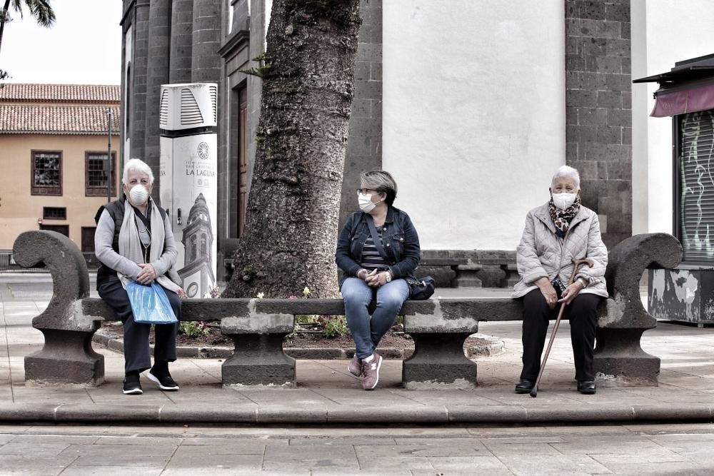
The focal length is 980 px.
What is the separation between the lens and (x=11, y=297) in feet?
63.7

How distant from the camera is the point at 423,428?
19.4 ft

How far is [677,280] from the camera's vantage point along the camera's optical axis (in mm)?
11898

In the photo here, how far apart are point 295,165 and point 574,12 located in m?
10.3

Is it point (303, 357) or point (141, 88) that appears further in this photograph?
point (141, 88)

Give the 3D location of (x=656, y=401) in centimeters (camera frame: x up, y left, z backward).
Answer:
(-106, -195, -636)

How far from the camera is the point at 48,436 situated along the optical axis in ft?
18.0

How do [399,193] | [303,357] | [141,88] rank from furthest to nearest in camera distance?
1. [141,88]
2. [399,193]
3. [303,357]

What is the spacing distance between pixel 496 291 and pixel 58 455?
1255 cm

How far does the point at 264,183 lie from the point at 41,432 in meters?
4.19

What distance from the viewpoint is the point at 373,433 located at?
5715mm

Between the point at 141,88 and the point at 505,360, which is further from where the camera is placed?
the point at 141,88

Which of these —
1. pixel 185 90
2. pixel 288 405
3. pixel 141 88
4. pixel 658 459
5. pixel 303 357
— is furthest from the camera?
pixel 141 88

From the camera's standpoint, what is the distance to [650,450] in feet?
17.0

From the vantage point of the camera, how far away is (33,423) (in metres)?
5.88

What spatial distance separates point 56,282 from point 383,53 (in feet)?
35.7

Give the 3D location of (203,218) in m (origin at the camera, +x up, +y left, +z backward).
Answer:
(0.24, 1.83, -11.65)

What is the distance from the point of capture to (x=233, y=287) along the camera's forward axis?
9367 millimetres

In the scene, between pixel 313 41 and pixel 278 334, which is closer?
pixel 278 334

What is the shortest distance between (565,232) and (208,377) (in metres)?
2.93

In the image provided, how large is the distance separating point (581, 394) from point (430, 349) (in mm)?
1105

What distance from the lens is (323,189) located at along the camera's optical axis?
933 centimetres

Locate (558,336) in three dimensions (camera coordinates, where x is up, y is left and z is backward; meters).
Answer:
(-1.14, -2.33, -11.27)
